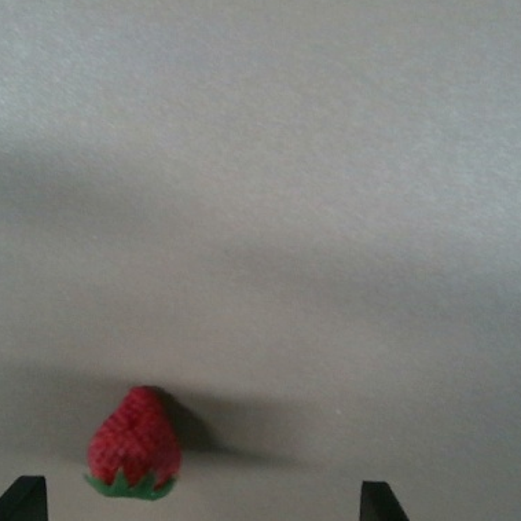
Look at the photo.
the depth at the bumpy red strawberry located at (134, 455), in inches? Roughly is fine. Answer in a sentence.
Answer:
The camera sees the bumpy red strawberry located at (134, 455) at a depth of 7 in.
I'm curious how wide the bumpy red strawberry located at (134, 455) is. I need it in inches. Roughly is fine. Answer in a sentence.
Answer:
The bumpy red strawberry located at (134, 455) has a width of 1 in.
